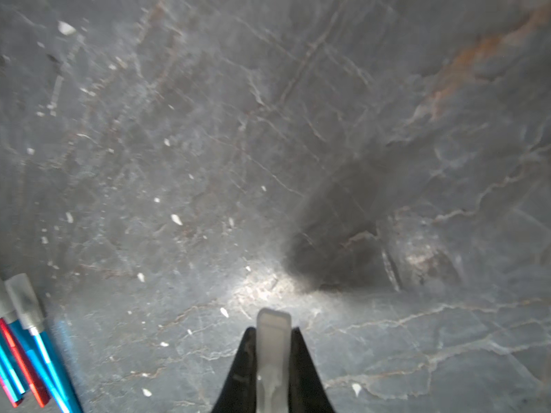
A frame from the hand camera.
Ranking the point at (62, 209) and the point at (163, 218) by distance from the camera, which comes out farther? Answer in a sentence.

As for the point at (62, 209) and the point at (163, 218), the farther away is the point at (62, 209).

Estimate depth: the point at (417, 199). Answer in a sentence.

In this image, the depth of the point at (417, 199) is roughly 0.092 m.

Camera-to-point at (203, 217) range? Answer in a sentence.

The image puts the point at (203, 217) at a depth of 0.123 m.

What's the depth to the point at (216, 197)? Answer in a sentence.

The point at (216, 197) lies at roughly 0.118 m from the camera.

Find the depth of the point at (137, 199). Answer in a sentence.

The distance from the camera to the point at (137, 199) is 0.133 m.

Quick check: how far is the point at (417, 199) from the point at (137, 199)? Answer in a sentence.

The distance of the point at (417, 199) from the point at (137, 199) is about 0.142 m.

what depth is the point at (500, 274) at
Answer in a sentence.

The distance between the lens and the point at (500, 274) is 0.091 m.

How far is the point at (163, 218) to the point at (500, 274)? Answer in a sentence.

As the crow flies, the point at (163, 218) to the point at (500, 274) is 0.158 m.

